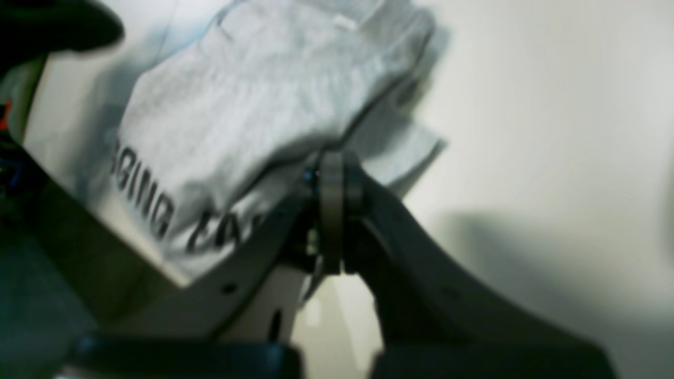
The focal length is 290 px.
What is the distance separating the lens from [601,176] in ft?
0.490

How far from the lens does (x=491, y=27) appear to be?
0.178 meters

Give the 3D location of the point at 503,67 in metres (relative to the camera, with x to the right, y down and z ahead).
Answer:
(0.100, -0.074, 0.173)

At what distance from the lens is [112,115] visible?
0.331 m

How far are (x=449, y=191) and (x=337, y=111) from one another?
8.8cm

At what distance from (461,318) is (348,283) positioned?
153mm

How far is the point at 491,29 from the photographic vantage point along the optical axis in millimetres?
178

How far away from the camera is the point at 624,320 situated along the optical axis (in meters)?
0.140

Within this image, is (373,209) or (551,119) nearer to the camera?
(373,209)

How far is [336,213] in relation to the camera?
0.302ft

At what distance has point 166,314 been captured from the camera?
2.05 inches

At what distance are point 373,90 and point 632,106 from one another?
13.8 cm

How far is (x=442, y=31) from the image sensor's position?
0.189m

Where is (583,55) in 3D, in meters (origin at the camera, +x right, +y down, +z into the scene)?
(0.137, -0.075, 0.158)

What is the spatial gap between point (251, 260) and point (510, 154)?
16.0 cm

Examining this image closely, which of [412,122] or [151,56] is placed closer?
[412,122]

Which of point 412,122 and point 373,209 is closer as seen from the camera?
point 373,209

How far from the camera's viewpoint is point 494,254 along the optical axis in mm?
165

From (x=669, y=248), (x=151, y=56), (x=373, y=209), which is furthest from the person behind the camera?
(x=151, y=56)

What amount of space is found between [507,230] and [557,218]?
0.99 inches

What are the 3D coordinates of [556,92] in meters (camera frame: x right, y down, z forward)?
(0.123, -0.055, 0.161)

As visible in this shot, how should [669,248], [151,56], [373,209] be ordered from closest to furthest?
1. [373,209]
2. [669,248]
3. [151,56]

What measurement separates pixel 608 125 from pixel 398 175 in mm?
113
